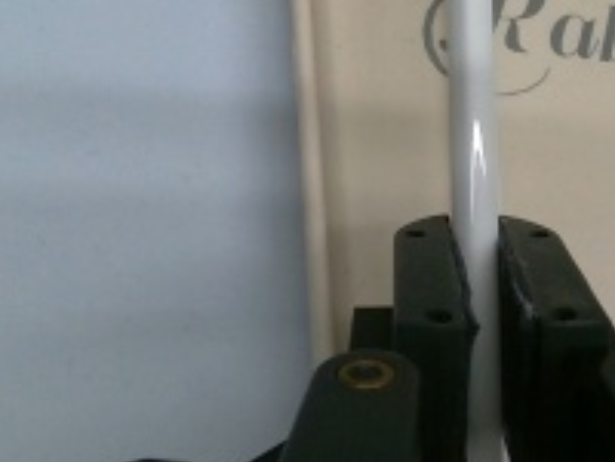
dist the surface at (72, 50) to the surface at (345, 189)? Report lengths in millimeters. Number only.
55
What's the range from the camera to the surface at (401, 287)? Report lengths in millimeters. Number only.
86
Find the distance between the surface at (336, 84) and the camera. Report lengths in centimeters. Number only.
13.2
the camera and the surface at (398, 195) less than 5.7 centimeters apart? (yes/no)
No
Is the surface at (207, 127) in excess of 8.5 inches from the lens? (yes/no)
No
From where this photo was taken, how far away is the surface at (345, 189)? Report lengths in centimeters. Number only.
12.5
